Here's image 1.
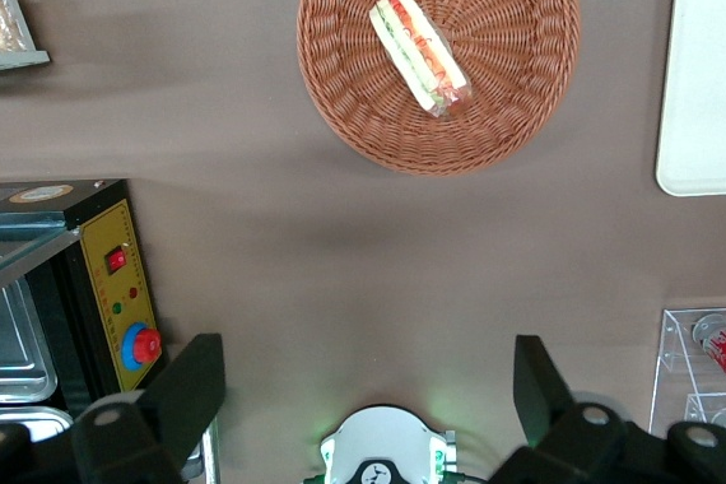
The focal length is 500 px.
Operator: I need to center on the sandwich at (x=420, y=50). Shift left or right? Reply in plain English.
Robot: Should be right.
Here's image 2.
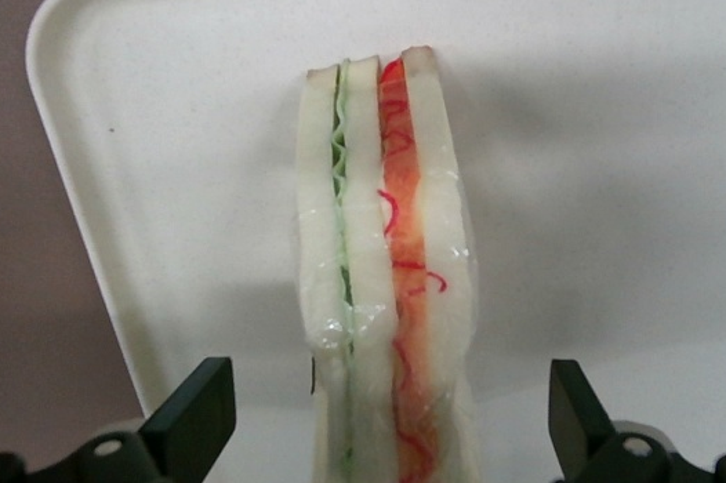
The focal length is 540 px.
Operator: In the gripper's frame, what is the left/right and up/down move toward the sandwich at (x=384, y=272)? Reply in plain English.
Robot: Just 0.2 cm left and 3.5 cm up.
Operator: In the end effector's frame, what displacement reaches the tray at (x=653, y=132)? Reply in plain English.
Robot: Roughly 9.7 cm right, 6.8 cm up and 5.5 cm forward.
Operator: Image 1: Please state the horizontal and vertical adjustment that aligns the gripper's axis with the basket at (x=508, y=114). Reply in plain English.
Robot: You'd go 12.7 cm right and 6.4 cm up.
